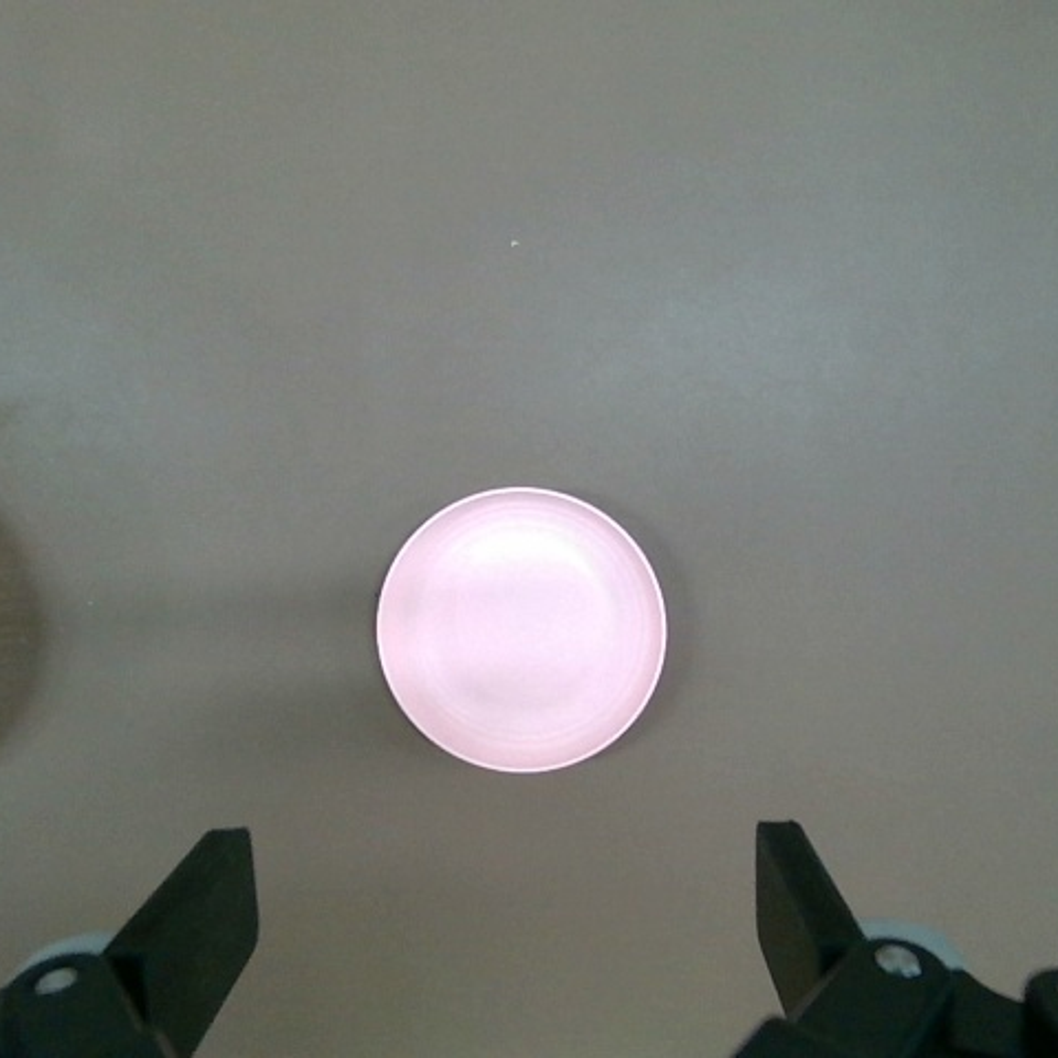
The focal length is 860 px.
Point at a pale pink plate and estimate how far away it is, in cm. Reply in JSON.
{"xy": [521, 627], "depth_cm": 59.5}
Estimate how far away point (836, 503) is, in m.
0.585
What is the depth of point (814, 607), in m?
0.592
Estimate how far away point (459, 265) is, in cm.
57.8
